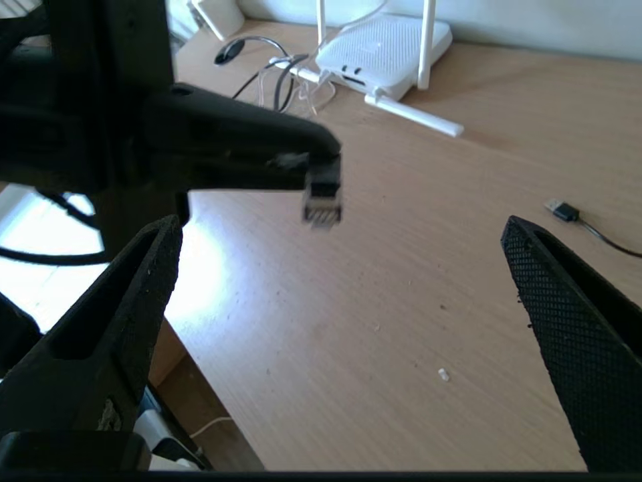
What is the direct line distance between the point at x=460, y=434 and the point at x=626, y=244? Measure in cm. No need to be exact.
Roughly 21 centimeters
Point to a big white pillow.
No big white pillow visible
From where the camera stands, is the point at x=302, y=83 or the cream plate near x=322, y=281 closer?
Not in the image
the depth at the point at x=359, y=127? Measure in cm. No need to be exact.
Roughly 60 centimeters
